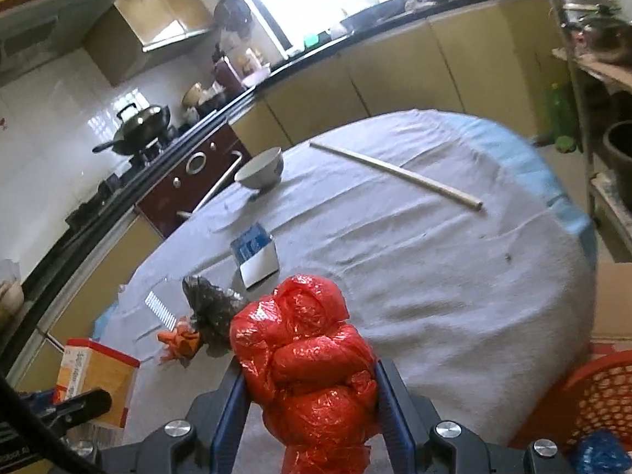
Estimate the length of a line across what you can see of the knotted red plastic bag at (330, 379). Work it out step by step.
Physical size: about 4.0 cm
Edges: (260, 404), (374, 364)
Size in pixels = sqrt((374 - 260)^2 + (404 - 364)^2) = 121 px
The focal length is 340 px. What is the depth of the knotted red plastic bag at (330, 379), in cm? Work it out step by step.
Depth = focal length * physical size / size in pixels = 340 * 4.0 / 121 = 11.2 cm
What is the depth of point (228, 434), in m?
0.080
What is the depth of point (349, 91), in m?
1.352
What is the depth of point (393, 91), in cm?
129.3
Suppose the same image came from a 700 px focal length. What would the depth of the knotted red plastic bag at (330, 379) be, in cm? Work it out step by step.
Depth = focal length * physical size / size in pixels = 700 * 4.0 / 121 = 23.1 cm
